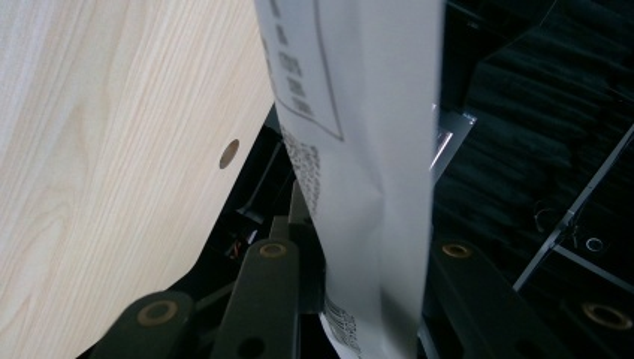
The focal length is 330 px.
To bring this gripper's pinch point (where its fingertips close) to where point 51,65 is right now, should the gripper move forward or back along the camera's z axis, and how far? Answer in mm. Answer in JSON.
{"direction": "forward", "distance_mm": 57}

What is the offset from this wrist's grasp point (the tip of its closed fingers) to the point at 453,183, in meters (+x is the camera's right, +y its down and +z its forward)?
(0.790, 0.017, 1.774)

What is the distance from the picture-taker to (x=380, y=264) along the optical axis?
6.9 centimetres

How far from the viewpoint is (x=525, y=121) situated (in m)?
1.74

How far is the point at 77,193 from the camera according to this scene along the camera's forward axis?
0.23m

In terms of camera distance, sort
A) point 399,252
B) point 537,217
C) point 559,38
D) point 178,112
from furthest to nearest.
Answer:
point 537,217
point 559,38
point 178,112
point 399,252

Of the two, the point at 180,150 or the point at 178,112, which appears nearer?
the point at 178,112

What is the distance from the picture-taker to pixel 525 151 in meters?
1.77

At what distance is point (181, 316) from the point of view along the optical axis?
5.7 cm

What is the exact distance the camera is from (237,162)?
0.52 meters

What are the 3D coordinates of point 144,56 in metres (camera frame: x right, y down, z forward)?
(-0.120, -0.086, 0.225)

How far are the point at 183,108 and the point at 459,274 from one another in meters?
0.29

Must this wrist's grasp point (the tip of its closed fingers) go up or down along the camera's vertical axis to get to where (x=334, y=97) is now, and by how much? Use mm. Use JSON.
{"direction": "up", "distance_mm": 21}

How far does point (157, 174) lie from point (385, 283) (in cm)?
30.5

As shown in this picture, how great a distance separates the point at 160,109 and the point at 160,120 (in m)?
0.01

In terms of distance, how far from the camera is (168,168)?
334 millimetres

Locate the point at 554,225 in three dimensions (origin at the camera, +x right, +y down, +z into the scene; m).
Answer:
(1.342, 0.260, 1.821)

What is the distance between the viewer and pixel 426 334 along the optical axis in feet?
0.23

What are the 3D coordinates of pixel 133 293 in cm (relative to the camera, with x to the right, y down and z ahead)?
(-23.5, 14.8, 41.6)

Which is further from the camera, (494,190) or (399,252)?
(494,190)

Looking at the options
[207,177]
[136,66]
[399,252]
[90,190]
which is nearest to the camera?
[399,252]

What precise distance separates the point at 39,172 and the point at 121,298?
25.2 cm

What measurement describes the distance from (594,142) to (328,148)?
7.267 feet

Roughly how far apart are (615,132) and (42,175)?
7.523 feet

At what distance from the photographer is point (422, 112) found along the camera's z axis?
0.165 feet

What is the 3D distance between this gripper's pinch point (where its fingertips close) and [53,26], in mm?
169

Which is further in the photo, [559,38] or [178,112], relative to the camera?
[559,38]
